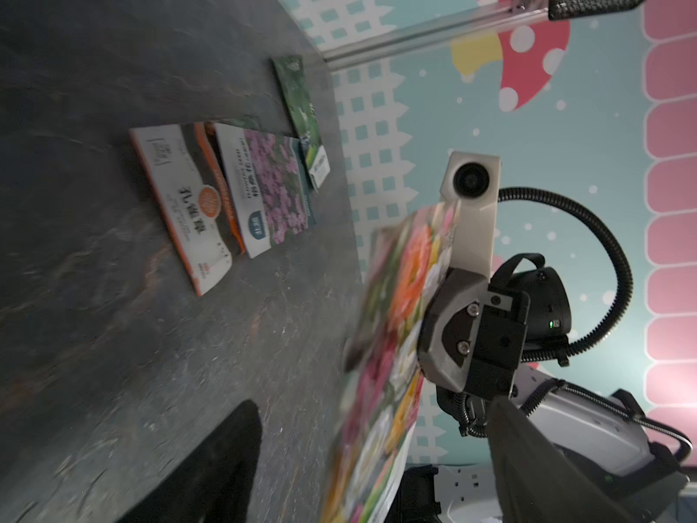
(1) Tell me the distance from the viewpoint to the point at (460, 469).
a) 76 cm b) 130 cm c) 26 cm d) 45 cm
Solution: d) 45 cm
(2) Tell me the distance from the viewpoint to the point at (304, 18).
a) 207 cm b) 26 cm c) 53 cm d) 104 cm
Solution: c) 53 cm
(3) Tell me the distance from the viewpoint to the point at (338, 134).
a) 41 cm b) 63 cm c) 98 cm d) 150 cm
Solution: b) 63 cm
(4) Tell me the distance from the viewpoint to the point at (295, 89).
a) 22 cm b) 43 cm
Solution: b) 43 cm
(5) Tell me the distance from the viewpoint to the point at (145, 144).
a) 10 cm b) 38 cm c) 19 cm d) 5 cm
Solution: c) 19 cm
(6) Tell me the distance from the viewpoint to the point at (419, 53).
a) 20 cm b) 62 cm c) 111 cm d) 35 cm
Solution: b) 62 cm
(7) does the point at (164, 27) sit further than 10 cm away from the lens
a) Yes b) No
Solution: a) Yes
